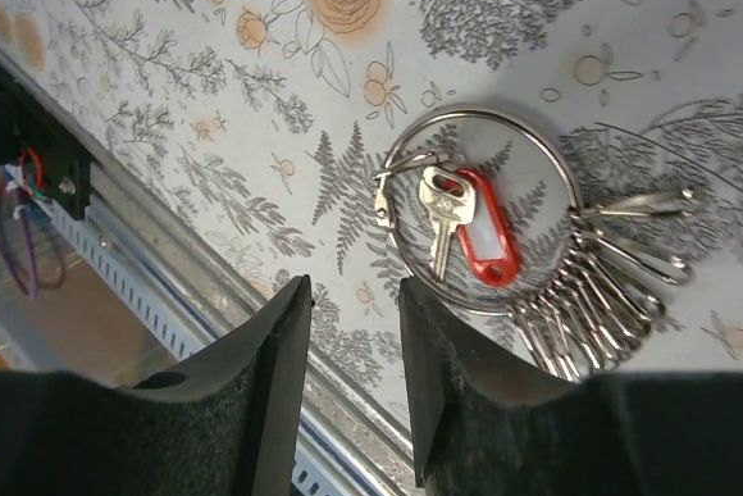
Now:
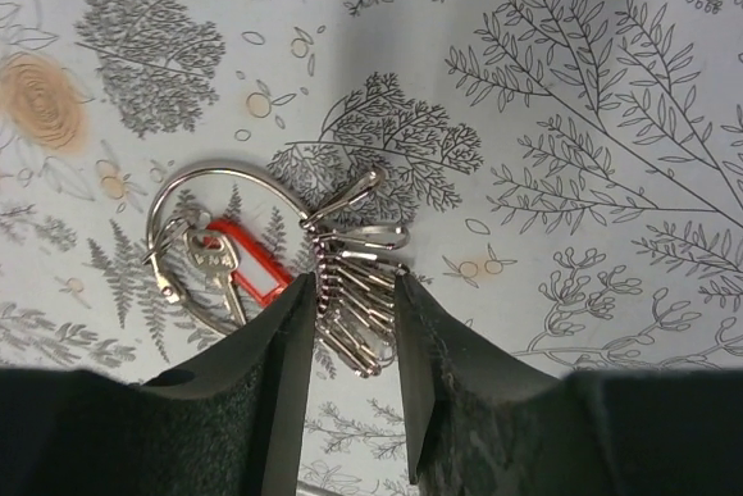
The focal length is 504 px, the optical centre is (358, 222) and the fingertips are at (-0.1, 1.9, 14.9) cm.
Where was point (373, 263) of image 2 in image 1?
[623, 282]
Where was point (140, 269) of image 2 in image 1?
[360, 180]
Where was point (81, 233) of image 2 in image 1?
[318, 123]
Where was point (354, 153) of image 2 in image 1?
[675, 164]
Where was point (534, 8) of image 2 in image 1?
out of view
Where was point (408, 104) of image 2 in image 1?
out of view
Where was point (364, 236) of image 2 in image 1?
[635, 253]
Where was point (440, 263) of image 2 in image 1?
[703, 316]
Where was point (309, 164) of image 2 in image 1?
[611, 154]
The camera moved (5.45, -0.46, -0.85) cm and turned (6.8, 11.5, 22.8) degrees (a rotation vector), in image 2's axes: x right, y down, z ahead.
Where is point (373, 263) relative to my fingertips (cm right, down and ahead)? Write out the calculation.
Same point in image 1: (623, 282)
Lens distortion: small
Without the rotation = (623, 282) rotated by (-6.8, -11.5, -22.8) degrees = (522, 253)
Shift in x = 522 − 373 = 149 px
Pixels from centre = 522 − 358 = 164 px
Depth = (focal length × move right − pixels from centre × move ahead) / shift = (504 × 5.45 − 164 × (-0.85)) / 149 = (2746.8 − (-139.4)) / 149 = 2886.2 / 149 = 19.4 cm
Right of the camera = (x − centre x) × depth / focal length = (373 − 358) × 19.4 / 504 = 0.6 cm
Down from the camera = (y − centre y) × depth / focal length = (263 − 222) × 19.4 / 504 = 1.6 cm
From the fingertips = (right, down, depth) − fingertips = (0.6, 1.6, 19.4) − (-0.1, 1.9, 14.9) = (0.7, -0.3, 4.5) cm
Between the fingers? no
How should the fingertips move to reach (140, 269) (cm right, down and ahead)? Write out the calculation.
Same point in image 1: (360, 180)
Lens distortion: small
Without the rotation = (360, 180) rotated by (-6.8, -11.5, -22.8) degrees = (255, 261)
Shift in x = 255 − 140 = 115 px
Pixels from centre = 255 − 358 = -103 px
Depth = (focal length × move right − pixels from centre × move ahead) / shift = (504 × 5.45 − (-103) × (-0.85)) / 115 = (2746.8 − 87.55) / 115 = 2659.25 / 115 = 23.1 cm
Right of the camera = (x − centre x) × depth / focal length = (140 − 358) × 23.1 / 504 = -10.0 cm
Down from the camera = (y − centre y) × depth / focal length = (269 − 222) × 23.1 / 504 = 2.2 cm
From the fingertips = (right, down, depth) − fingertips = (-10.0, 2.2, 23.1) − (-0.1, 1.9, 14.9) = (-9.9, 0.3, 8.2) cm
Between the fingers? no
